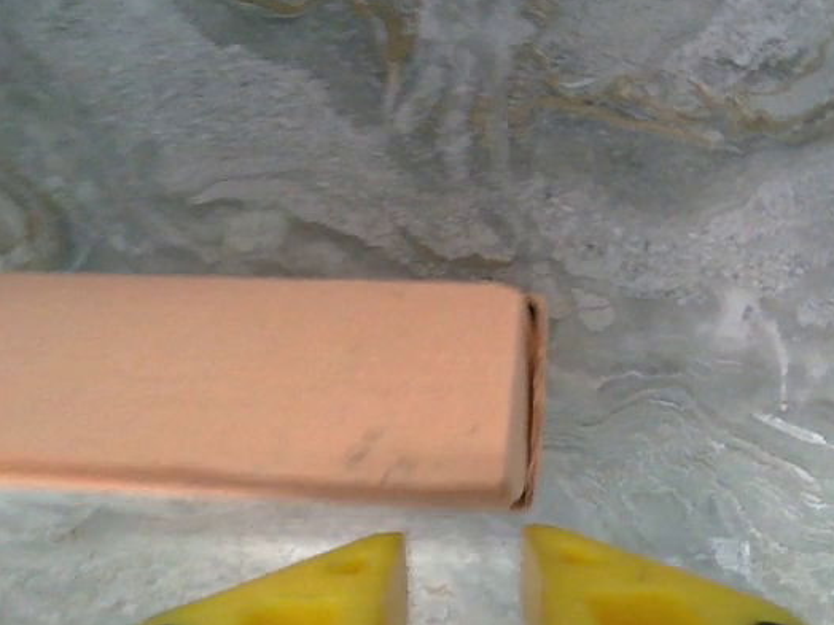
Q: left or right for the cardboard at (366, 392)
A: left
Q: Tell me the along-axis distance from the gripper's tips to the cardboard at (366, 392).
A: 21 mm
